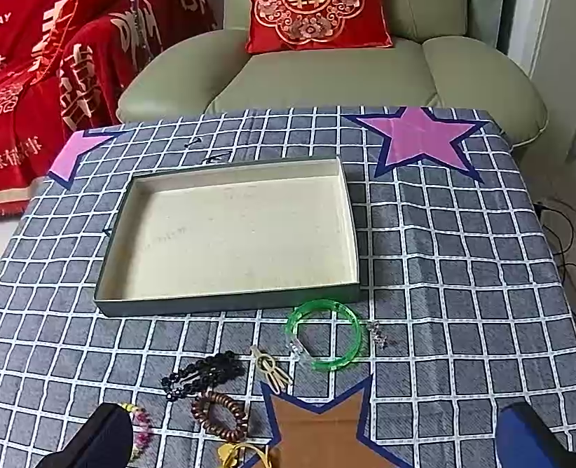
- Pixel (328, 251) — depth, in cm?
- 49.5 centimeters
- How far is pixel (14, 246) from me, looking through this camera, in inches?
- 22.1 inches
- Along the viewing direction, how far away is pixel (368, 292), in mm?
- 455 millimeters
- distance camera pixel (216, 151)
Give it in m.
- 0.649 meters
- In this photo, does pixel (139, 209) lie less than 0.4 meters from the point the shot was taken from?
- no
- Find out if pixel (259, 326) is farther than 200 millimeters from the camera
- yes
